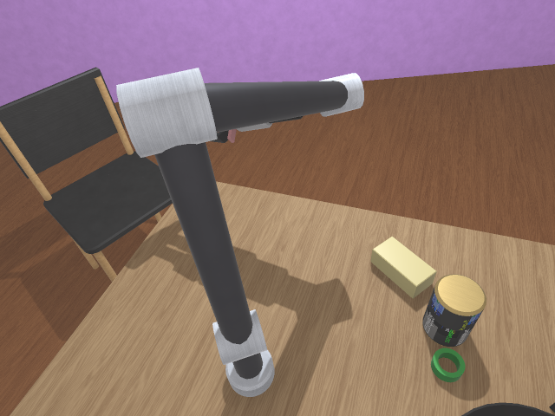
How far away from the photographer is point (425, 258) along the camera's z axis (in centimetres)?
76.6

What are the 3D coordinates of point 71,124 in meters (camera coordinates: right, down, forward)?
(-0.793, -0.322, 1.468)

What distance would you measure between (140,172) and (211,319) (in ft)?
3.507

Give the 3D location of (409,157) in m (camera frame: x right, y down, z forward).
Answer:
(0.782, -0.300, 2.254)

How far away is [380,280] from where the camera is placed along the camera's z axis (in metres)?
0.739

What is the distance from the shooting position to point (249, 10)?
101.50 inches

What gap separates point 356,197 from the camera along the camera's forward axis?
2053 mm

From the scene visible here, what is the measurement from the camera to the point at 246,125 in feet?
1.267

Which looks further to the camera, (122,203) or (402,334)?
(122,203)

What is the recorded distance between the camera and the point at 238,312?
0.468 metres

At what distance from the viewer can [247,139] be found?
252.3cm

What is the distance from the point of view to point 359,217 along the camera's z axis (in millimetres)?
861

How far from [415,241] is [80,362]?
0.680 meters

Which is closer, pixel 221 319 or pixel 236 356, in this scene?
pixel 221 319

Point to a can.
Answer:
(453, 309)

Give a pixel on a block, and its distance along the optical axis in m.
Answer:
(402, 267), 0.706 m

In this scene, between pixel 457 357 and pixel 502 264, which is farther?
pixel 502 264

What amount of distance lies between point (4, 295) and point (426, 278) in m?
1.912

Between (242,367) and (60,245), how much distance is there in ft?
5.835
